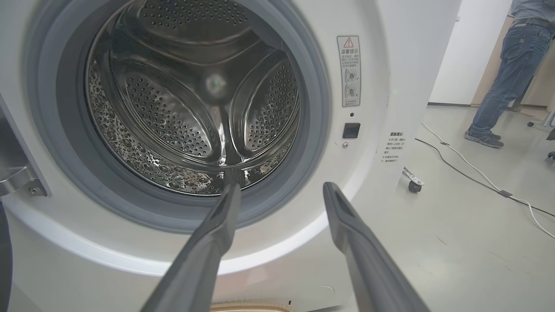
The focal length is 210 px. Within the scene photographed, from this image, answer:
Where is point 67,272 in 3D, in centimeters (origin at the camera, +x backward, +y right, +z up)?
(-30.1, -31.7, -16.1)

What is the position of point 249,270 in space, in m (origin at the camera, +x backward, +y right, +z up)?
(-0.380, -0.051, -0.187)

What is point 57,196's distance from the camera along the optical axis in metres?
0.257

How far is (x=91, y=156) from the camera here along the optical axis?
10.43 inches

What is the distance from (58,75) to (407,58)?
0.375 meters

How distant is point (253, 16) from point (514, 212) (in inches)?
55.52

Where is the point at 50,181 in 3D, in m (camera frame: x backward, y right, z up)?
(-0.247, -0.280, -0.019)

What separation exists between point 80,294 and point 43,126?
281 mm

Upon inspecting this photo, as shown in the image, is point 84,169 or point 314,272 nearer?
point 84,169

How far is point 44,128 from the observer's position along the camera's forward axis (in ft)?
0.718

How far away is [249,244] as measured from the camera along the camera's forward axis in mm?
348

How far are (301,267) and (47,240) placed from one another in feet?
1.288

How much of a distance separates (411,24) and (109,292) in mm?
558

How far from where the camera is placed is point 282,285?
17.07 inches

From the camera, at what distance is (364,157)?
29.2 centimetres

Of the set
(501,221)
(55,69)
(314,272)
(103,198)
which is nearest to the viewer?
(55,69)

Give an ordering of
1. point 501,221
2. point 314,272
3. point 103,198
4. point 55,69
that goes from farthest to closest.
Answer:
1. point 501,221
2. point 314,272
3. point 103,198
4. point 55,69

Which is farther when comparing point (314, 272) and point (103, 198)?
point (314, 272)

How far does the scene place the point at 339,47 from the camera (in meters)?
0.230

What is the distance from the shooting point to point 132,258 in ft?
1.039

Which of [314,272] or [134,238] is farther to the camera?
[314,272]

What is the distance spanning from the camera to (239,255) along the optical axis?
0.351 m

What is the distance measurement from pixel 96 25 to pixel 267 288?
0.495 m
